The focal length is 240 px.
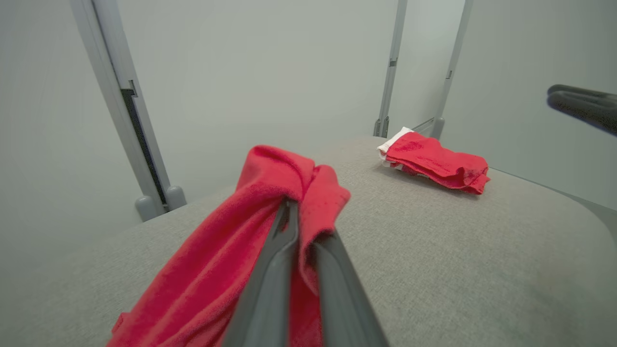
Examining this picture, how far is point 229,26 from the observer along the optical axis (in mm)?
563

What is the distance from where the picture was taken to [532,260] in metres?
0.26

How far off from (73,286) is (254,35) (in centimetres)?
63.4

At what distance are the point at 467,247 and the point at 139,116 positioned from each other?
2.135 ft

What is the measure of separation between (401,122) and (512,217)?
1137mm

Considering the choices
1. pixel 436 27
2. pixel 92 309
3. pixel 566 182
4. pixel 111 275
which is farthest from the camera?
pixel 436 27

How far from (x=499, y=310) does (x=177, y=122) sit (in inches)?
26.35

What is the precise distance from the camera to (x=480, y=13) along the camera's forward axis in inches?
35.06

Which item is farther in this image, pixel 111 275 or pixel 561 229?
pixel 561 229

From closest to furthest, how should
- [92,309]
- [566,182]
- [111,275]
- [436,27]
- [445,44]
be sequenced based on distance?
[92,309], [111,275], [566,182], [436,27], [445,44]

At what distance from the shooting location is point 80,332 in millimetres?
186

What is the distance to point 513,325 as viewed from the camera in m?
0.20

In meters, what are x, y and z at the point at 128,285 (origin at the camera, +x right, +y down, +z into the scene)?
(-0.178, 0.100, 0.227)

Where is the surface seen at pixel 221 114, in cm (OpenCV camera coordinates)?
(-23.7, -18.8, 63.7)

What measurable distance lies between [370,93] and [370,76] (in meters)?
0.07

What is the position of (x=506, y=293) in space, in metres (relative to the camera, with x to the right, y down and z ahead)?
(0.195, 0.108, 0.226)

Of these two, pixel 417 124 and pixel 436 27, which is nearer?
pixel 436 27

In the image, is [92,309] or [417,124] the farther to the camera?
[417,124]

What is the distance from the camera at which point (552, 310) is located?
0.21 metres

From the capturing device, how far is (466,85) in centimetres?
101.4

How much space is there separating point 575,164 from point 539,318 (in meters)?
1.00

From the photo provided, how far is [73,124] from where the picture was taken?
0.44 metres

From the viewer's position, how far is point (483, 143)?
103.3 centimetres
